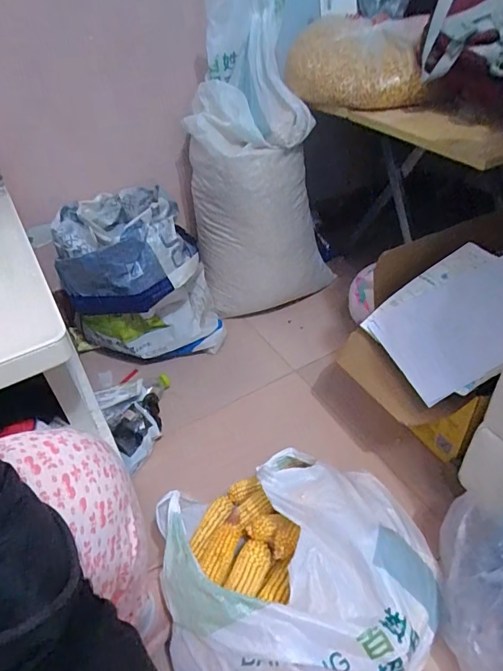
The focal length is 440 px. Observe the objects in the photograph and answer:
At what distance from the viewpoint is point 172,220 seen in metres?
0.928

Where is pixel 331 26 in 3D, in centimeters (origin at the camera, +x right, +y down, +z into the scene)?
(19.5, -74.9, 107.5)

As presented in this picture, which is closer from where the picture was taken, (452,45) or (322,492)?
(322,492)

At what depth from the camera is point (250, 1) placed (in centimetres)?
88.5

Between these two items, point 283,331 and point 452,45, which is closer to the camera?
point 452,45

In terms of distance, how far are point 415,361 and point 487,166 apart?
37.6cm

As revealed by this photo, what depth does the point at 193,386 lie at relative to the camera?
43.50 inches

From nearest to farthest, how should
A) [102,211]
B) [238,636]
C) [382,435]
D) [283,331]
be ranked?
1. [238,636]
2. [382,435]
3. [102,211]
4. [283,331]

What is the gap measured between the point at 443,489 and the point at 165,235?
728 mm

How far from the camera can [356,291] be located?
109.7 centimetres

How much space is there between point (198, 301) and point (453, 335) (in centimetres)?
63.4

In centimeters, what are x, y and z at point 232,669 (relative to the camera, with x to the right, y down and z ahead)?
(-2.3, 39.7, 52.7)

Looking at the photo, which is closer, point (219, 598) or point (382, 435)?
point (219, 598)

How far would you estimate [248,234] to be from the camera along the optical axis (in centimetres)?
108.7

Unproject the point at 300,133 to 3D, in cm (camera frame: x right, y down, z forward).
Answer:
(10.6, -44.2, 96.9)

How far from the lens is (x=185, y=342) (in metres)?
1.114

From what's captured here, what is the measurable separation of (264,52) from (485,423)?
32.59 inches

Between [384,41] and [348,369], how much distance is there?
0.768 metres

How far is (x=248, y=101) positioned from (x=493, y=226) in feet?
2.024

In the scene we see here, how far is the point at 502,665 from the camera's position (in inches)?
21.42

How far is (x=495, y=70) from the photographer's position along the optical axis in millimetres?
747

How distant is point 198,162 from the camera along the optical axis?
3.383ft

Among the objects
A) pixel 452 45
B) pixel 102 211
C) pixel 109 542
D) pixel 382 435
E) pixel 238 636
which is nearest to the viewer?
pixel 109 542
